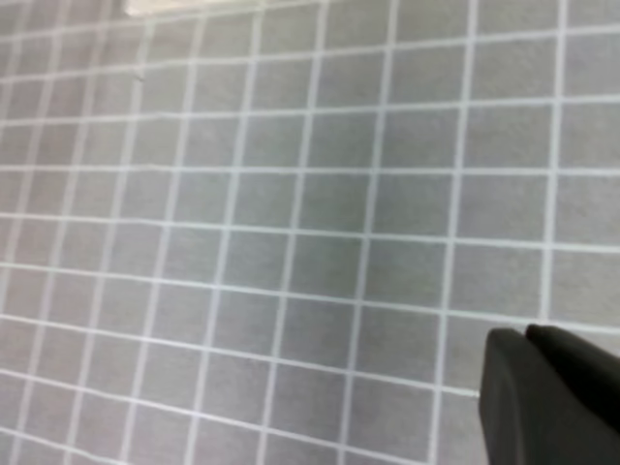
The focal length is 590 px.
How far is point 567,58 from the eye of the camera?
1.032ft

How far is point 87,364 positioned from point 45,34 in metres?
0.283

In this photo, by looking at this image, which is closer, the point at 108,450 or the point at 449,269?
the point at 449,269

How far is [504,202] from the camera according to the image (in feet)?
1.025

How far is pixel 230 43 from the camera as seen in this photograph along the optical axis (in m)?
0.412

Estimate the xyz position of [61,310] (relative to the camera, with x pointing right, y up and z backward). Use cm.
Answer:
(-16.9, -4.3, -42.1)

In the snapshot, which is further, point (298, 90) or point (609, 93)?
point (298, 90)

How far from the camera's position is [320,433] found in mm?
325

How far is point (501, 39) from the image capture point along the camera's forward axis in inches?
13.07

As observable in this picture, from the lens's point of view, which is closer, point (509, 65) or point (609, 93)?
point (609, 93)

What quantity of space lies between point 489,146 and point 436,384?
0.131 meters

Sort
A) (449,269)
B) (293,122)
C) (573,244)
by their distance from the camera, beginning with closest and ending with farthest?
(573,244) → (449,269) → (293,122)

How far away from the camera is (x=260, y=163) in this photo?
38.1cm

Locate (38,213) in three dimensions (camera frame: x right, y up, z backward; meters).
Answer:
(-0.199, 0.027, -0.452)

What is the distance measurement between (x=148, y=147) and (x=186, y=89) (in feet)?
0.162

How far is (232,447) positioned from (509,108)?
9.69 inches

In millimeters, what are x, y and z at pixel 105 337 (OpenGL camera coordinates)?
(-131, -60, -400)

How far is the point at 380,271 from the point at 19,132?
329 millimetres

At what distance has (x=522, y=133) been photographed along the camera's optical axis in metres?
0.316

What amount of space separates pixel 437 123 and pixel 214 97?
15.8cm

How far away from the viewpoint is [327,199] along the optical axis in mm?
356

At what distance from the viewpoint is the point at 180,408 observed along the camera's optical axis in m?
0.364

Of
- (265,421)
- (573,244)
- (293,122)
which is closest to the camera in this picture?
(573,244)
